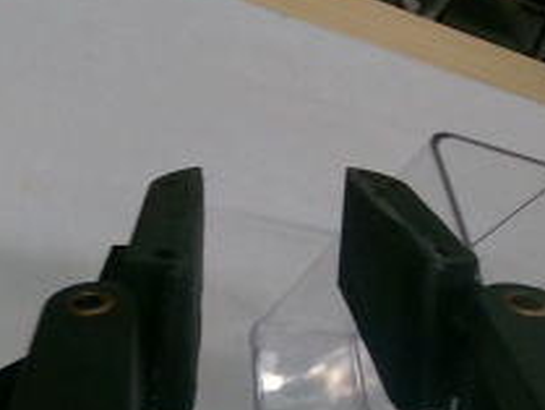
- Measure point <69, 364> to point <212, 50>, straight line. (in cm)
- 24.6cm
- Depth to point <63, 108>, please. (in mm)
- 223mm
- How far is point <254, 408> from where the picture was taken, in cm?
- 18.4cm
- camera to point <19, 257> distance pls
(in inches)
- 7.0in
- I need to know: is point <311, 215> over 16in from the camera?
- no
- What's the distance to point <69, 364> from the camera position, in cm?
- 6.0cm
